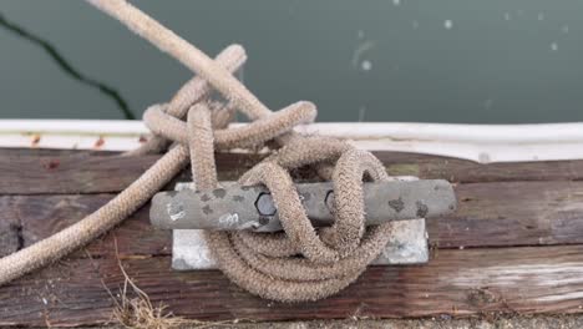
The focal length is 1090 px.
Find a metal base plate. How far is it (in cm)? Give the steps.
Pixel: (391, 254)
Edges: (172, 247), (426, 242)
Apparent size = √((426 − 172)² + (247 − 242)²) = 254 px
Physical size ≈ 24.3 cm
Depth = focal length × physical size / apparent size = 1090 × 24.3 / 254 = 104.3 cm
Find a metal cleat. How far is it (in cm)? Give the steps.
Pixel: (317, 206)
Edges: (152, 221), (454, 208)
Apparent size = √((454 − 152)² + (221 − 208)²) = 302 px
Physical size ≈ 26.8 cm
Depth = focal length × physical size / apparent size = 1090 × 26.8 / 302 = 96.7 cm
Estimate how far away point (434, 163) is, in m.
1.127
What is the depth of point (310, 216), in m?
0.969
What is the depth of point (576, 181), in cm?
110.3
